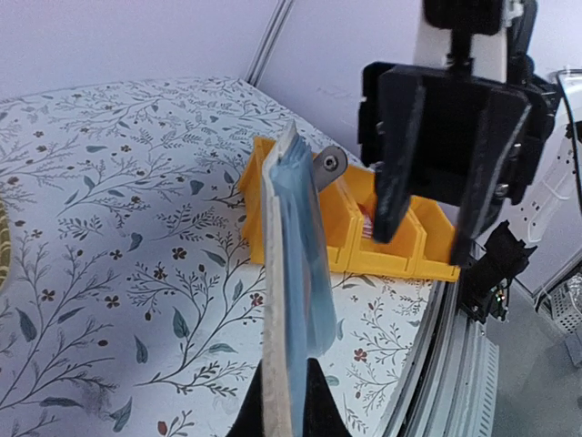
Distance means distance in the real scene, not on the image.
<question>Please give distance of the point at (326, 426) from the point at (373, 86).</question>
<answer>14.0 cm</answer>
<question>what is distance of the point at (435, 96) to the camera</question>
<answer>12.3 cm</answer>
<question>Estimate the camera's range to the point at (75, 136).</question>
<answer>37.2 cm</answer>
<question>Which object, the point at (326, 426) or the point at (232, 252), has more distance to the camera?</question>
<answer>the point at (232, 252)</answer>
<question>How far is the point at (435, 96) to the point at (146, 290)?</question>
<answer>27.7 cm</answer>
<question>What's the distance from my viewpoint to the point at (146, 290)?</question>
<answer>26.7 cm</answer>
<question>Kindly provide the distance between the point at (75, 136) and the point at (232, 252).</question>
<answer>29.5 cm</answer>
